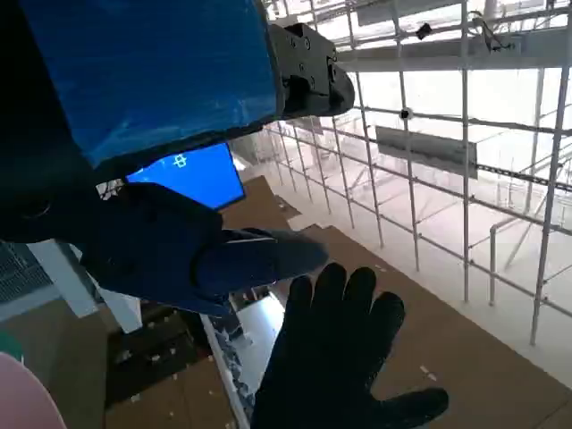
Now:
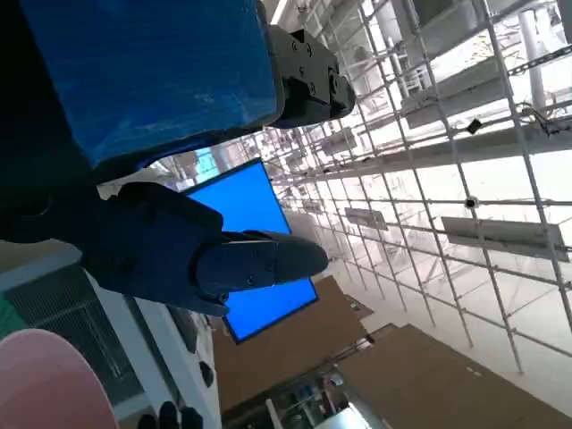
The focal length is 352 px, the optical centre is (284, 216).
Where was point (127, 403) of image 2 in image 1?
[36, 294]
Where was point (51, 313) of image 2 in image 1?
out of view
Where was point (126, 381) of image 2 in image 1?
[31, 272]
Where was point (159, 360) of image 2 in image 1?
[67, 253]
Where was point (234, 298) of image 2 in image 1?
hidden
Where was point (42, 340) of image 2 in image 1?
out of view
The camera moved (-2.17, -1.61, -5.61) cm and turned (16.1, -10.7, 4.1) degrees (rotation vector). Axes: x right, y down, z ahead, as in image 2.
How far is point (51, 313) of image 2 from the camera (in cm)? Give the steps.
Same point in image 1: out of view, so can't triangulate
Depth ≈ 110.9 cm
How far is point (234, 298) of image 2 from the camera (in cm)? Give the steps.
Same point in image 1: hidden, so can't triangulate
Depth ≈ 119.5 cm
